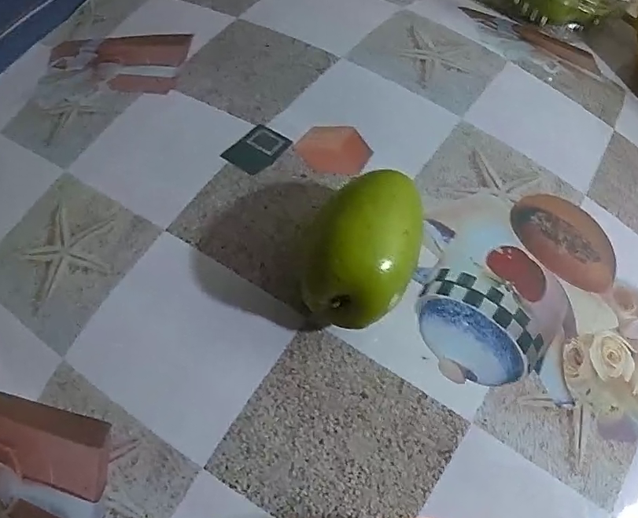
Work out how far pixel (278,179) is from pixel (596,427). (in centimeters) Around 15.7cm, point to point.
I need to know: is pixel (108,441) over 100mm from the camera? yep
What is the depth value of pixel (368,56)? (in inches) Close to 9.2in.
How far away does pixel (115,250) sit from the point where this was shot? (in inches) Depth: 7.0in.
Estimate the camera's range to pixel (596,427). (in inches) 5.9in or so.
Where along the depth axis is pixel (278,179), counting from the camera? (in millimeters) About 195mm from the camera.
